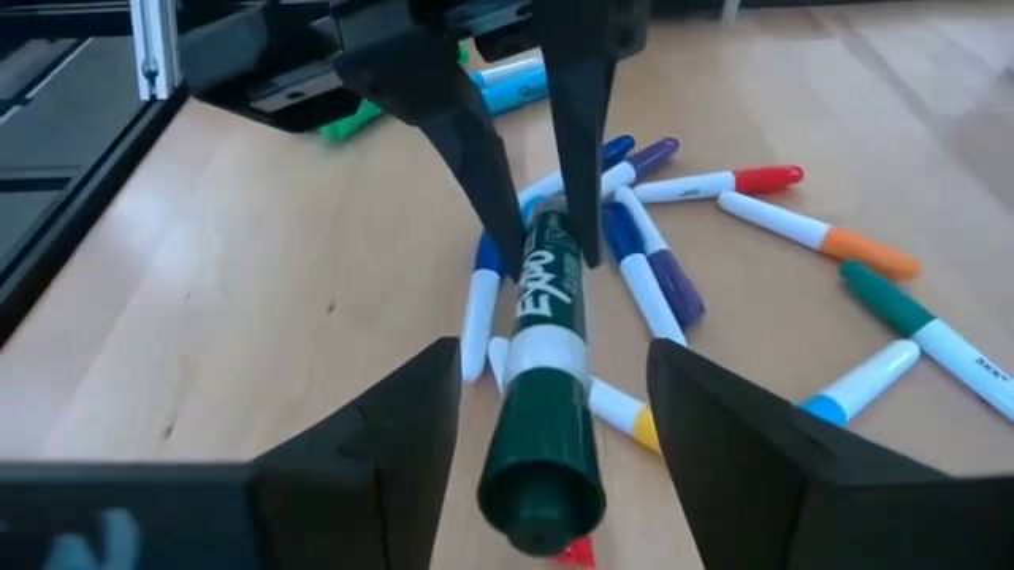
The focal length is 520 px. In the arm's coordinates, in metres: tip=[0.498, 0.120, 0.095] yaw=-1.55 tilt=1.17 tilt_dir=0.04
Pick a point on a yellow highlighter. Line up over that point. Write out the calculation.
Yellow highlighter: pixel (625, 412)
Going straight down, the gripper lands at: (555, 371)
Offset right in the picture ≈ 0.028 m
Offset up in the picture ≈ 0.032 m (measured in the arm's xy plane; from this camera angle, the point appears below the landing spot)
Picture right, in the arm's axes = (cos(yaw), sin(yaw)) = (cos(-1.55), sin(-1.55)) = (0.021, -1.000)
Picture up, in the arm's axes = (-sin(yaw), cos(yaw)) = (1.000, 0.021)
Move = offset right · picture right + offset up · picture up = 0.028 · (0.021, -1.000) + 0.032 · (1.000, 0.021) = (0.033, -0.027) m
Goal = tip + move = (0.498, 0.120) + (0.033, -0.027) = (0.531, 0.093) m
Distance to move = √(0.033² + (-0.027)²) = 0.043 m
Lined up before the move (within 0.02 m)? 0.043 ≥ 0.02, so no
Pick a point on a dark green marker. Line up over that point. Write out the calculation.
Dark green marker: pixel (541, 485)
Going straight down, the gripper lands at: (555, 371)
Offset right in the picture ≈ -0.005 m
Offset up in the picture ≈ -0.034 m
Picture right, in the arm's axes = (cos(yaw), sin(yaw)) = (cos(-1.55), sin(-1.55)) = (0.021, -1.000)
Picture up, in the arm's axes = (-sin(yaw), cos(yaw)) = (1.000, 0.021)
Move = offset right · picture right + offset up · picture up = -0.005 · (0.021, -1.000) + (-0.034) · (1.000, 0.021) = (-0.034, 0.004) m
Goal = tip + move = (0.498, 0.120) + (-0.034, 0.004) = (0.464, 0.124) m
Distance to move = √((-0.034)² + 0.004²) = 0.034 m
Lined up before the move (within 0.02 m)? 0.034 ≥ 0.02, so no
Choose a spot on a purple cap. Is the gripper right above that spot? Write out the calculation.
Purple cap: pixel (653, 155)
Going straight down, the gripper lands at: (555, 371)
Offset right in the picture ≈ 0.066 m
Offset up in the picture ≈ 0.180 m
Picture right, in the arm's axes = (cos(yaw), sin(yaw)) = (cos(-1.55), sin(-1.55)) = (0.021, -1.000)
Picture up, in the arm's axes = (-sin(yaw), cos(yaw)) = (1.000, 0.021)
Move = offset right · picture right + offset up · picture up = 0.066 · (0.021, -1.000) + 0.180 · (1.000, 0.021) = (0.181, -0.062) m
Goal = tip + move = (0.498, 0.120) + (0.181, -0.062) = (0.679, 0.058) m
Distance to move = √(0.181² + (-0.062)²) = 0.191 m
Lined up (within 0.02 m)? 0.191 ≥ 0.02, so no
